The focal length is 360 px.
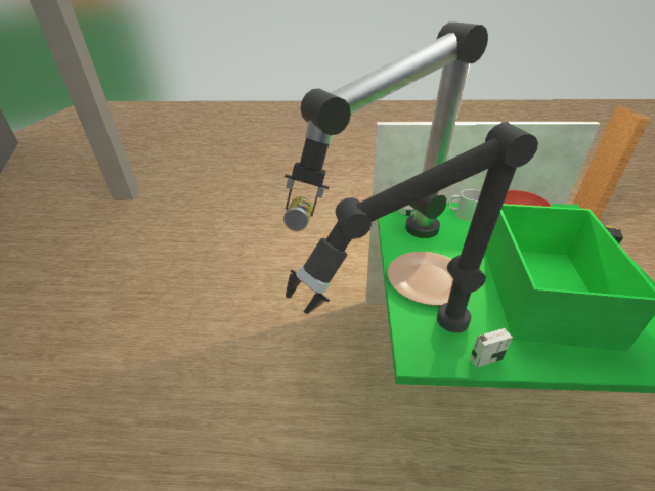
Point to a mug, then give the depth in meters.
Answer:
(465,204), 1.305 meters

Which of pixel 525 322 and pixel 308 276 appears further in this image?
pixel 525 322

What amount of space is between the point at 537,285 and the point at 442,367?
0.43 m

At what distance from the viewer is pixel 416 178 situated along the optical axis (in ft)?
2.30

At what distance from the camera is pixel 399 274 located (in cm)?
108.8

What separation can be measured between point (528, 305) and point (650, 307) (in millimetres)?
241

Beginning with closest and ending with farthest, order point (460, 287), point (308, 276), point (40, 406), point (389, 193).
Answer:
point (389, 193), point (308, 276), point (460, 287), point (40, 406)

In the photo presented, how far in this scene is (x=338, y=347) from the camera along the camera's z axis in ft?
5.58

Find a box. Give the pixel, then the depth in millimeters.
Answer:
(490, 348), 801 millimeters

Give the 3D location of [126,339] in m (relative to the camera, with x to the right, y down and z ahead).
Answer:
(-0.981, 0.457, 1.762)

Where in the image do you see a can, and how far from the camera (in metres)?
[298,214], 0.926 metres

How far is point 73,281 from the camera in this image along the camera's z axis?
6.913ft

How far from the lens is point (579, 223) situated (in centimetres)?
108.9

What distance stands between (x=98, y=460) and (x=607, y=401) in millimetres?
1978

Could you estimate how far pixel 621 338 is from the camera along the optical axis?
842mm

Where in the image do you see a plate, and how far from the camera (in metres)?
(422, 276), 1.086 metres

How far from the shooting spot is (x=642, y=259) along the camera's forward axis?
2183 millimetres

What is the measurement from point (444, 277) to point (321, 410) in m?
0.78

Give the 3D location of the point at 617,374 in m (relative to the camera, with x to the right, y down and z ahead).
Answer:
(0.654, 0.292, 0.814)

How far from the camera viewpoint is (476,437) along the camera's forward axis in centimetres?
135.9

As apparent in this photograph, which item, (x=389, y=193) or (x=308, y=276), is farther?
(x=308, y=276)
